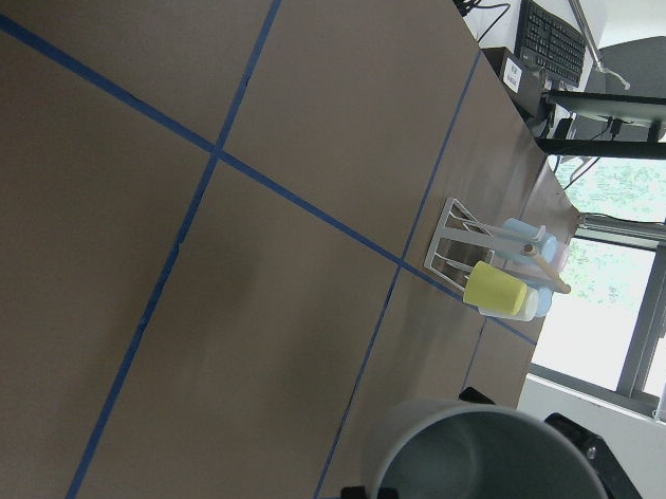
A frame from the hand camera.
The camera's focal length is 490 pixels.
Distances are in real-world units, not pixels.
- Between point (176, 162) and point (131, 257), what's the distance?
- 10 centimetres
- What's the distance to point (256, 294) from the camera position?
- 58 centimetres
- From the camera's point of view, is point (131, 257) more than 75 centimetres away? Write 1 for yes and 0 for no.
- 0
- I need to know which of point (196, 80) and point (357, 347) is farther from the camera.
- Point (357, 347)
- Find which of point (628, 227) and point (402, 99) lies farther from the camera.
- Point (628, 227)
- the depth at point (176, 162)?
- 48 centimetres
